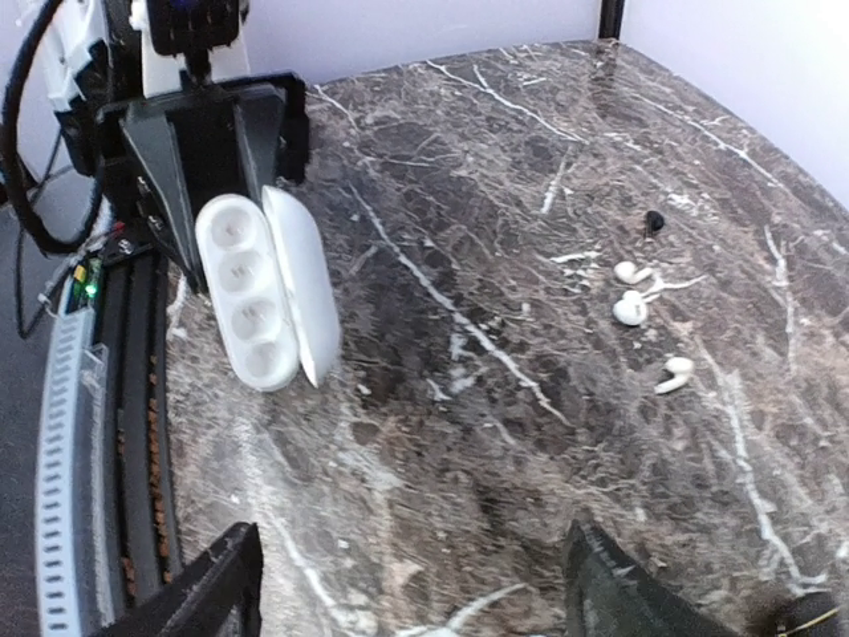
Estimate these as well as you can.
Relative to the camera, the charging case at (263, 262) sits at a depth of 5.3 in.
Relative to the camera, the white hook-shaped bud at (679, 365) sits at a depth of 10.1 in.
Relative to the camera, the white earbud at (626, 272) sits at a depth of 12.0 in.
